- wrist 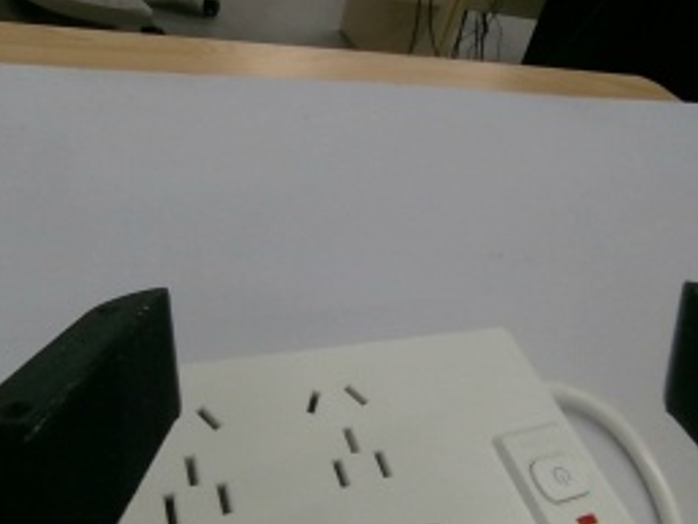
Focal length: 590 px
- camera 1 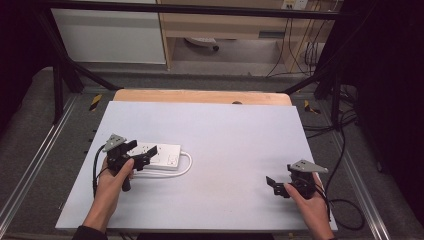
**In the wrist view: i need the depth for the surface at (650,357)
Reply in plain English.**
The depth at the surface at (650,357) is 26.3 cm.

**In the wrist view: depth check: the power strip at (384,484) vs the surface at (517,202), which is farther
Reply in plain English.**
Of the power strip at (384,484) and the surface at (517,202), the one sitting further away is the surface at (517,202).

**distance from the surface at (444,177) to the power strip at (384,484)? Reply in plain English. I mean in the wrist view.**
Between the surface at (444,177) and the power strip at (384,484), the distance is 21.8 cm.

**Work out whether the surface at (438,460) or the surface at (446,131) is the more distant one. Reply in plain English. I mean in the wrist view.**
Of the surface at (438,460) and the surface at (446,131), the one farther from the camera is the surface at (446,131).

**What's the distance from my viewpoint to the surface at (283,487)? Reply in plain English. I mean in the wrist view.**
The surface at (283,487) has a depth from the camera of 14.8 cm.

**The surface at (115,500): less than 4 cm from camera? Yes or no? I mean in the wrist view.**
No

